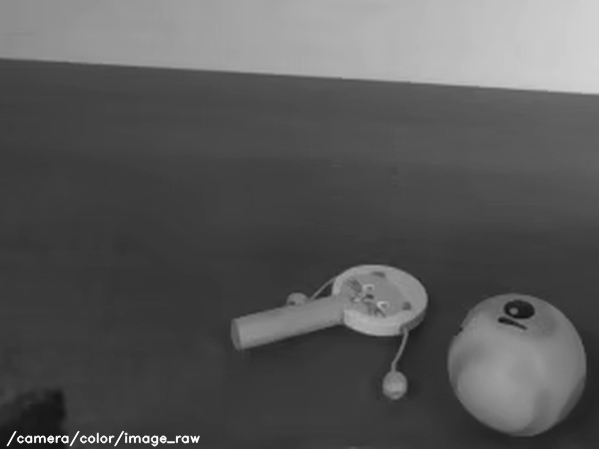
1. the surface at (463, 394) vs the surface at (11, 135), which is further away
the surface at (11, 135)
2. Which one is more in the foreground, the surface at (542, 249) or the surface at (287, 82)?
the surface at (542, 249)
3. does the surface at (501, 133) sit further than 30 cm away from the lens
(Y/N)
Y
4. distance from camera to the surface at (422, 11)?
57.0 cm
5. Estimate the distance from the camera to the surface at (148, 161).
48.8 cm
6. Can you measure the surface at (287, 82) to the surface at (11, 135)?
21.4 cm
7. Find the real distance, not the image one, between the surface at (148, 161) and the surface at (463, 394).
28.6 cm
